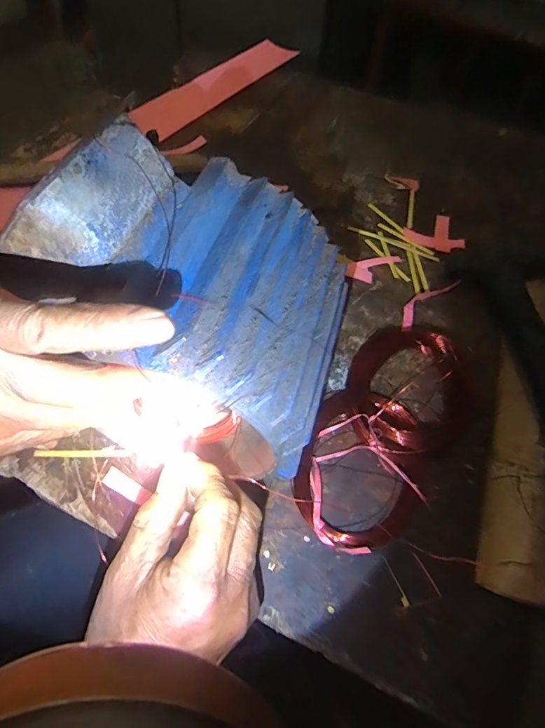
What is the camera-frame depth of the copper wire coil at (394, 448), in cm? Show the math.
Edges: (440, 333), (325, 544)
Real size across the line of sight ≈ 19.5 cm
Size in the image = √((440 - 325)² + (544 - 333)²) = 240 px
Focal length ≈ 420 px
Distance from the camera = focal length · real size / size in the image = 420 · 19.5 / 240 = 34.1 cm
